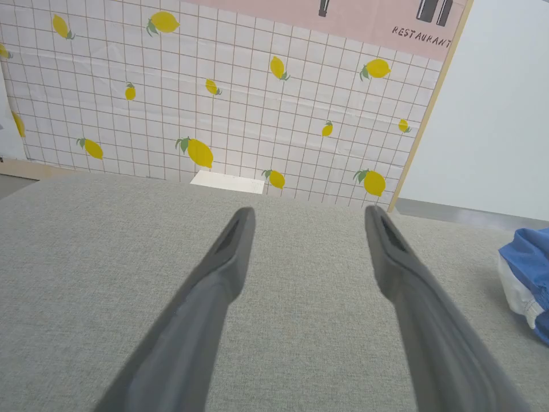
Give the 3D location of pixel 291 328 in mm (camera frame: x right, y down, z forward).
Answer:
(14, 102, 236)

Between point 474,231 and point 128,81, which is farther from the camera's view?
point 128,81

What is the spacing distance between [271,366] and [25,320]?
0.618ft

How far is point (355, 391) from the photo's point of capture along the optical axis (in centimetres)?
19.8

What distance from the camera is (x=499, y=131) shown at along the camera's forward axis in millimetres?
970

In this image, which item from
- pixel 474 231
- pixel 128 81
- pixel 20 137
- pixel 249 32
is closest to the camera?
pixel 474 231

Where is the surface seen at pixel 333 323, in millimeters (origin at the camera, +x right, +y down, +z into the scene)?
(52, 102, 243)

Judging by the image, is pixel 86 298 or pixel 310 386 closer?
pixel 310 386

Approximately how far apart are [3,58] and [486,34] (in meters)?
1.476

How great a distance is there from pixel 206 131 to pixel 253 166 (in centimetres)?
18.2

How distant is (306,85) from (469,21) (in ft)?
1.905

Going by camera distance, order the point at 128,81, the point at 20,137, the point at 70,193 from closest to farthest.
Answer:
1. the point at 70,193
2. the point at 128,81
3. the point at 20,137

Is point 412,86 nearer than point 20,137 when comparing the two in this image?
Yes

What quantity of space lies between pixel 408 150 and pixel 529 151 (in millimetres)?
597

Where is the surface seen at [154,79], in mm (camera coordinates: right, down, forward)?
(-347, -366, 816)

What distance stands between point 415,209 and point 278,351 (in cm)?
113.1

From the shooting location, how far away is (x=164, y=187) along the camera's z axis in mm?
426

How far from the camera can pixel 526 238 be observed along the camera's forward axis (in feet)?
0.909

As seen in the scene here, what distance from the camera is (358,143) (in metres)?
0.872

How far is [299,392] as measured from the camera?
19.5 cm

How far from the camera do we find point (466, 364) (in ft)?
0.173

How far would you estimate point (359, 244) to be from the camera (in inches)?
13.84

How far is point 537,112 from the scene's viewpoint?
0.921 meters
